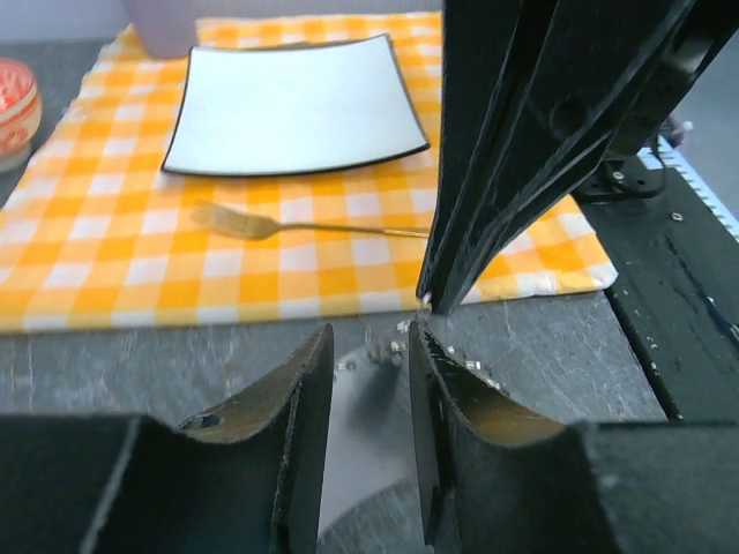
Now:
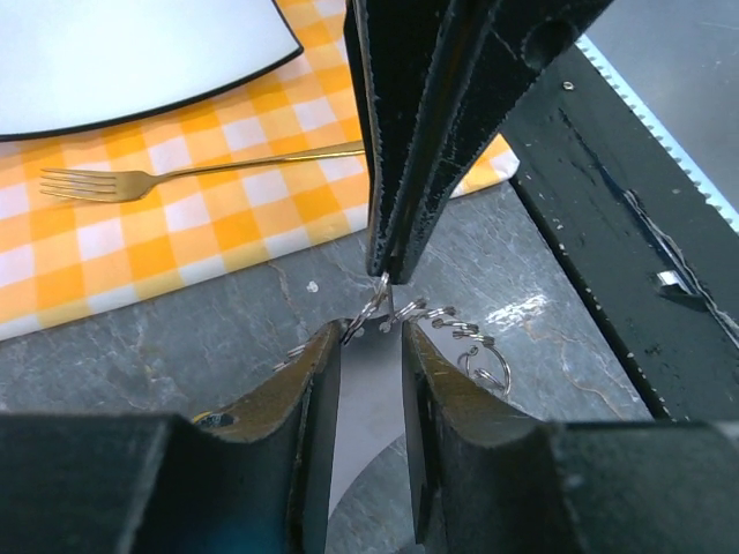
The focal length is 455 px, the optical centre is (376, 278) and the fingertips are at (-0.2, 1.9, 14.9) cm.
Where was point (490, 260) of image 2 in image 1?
[574, 362]
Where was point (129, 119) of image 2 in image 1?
[271, 176]
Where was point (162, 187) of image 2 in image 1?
[283, 234]
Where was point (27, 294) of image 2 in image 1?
[151, 294]
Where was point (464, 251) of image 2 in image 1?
[548, 347]
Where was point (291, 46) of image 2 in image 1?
[418, 142]
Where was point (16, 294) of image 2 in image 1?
[143, 292]
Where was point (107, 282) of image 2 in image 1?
[217, 299]
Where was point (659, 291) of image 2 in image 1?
out of view
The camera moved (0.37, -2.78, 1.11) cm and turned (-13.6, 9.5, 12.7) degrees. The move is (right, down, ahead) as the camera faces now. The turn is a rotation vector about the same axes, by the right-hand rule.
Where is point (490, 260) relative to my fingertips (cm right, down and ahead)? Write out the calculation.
In image 1: (574, 362)
Lens distortion: small
Without the rotation = (574, 362) rotated by (13.6, -9.5, -12.7) degrees = (490, 217)
Shift in y = 217 - 260 = -43 px
Pixels from centre = 217 - 278 = -61 px
Depth = (focal length · move down - pixels from centre · move ahead) / shift = (455 · (-2.78) - (-61) · 1.11) / (-43) = (-1264.9 - (-67.71)) / (-43) = -1197.19 / (-43) = 27.8 cm
Right of the camera = (x - centre x) · depth / focal length = (490 - 376) · 27.8 / 455 = 7.0 cm
Down from the camera = (y - centre y) · depth / focal length = (260 - 278) · 27.8 / 455 = -1.1 cm
From the fingertips = (right, down, depth) - fingertips = (7.0, -1.1, 27.8) - (-0.2, 1.9, 14.9) = (7.2, -3.0, 12.9) cm
Between the fingers? no
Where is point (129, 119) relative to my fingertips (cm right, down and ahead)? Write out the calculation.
In image 1: (271, 176)
Lens distortion: small
Without the rotation = (271, 176) rotated by (13.6, -9.5, -12.7) degrees = (139, 84)
Shift in y = 84 - 119 = -35 px
Pixels from centre = 84 - 278 = -194 px
Depth = (focal length · move down - pixels from centre · move ahead) / shift = (455 · (-2.78) - (-194) · 1.11) / (-35) = (-1264.9 - (-215.34)) / (-35) = -1049.56 / (-35) = 30.0 cm
Right of the camera ≈ -16.5 cm
Down from the camera ≈ -10.6 cm
From the fingertips = (right, down, depth) - fingertips = (-16.5, -10.6, 30.0) - (-0.2, 1.9, 14.9) = (-16.3, -12.5, 15.1) cm
Between the fingers? no
